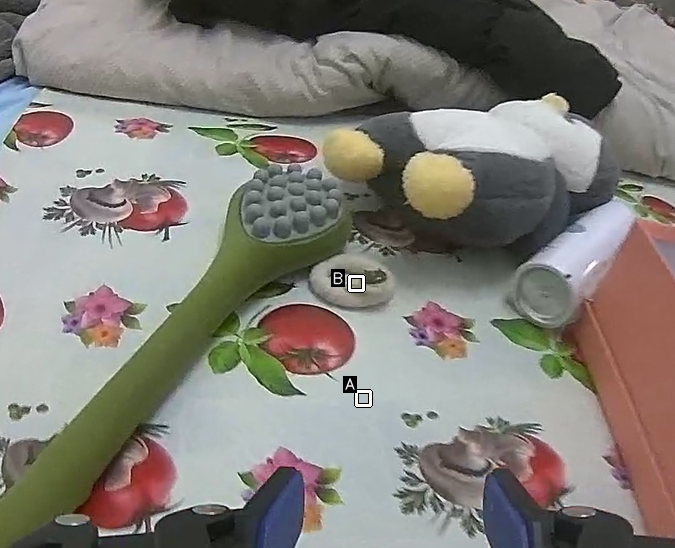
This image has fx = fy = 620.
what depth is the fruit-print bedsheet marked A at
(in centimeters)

40.8 cm

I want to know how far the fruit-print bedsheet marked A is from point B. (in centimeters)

10.4 cm

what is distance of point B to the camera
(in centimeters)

48.0 cm

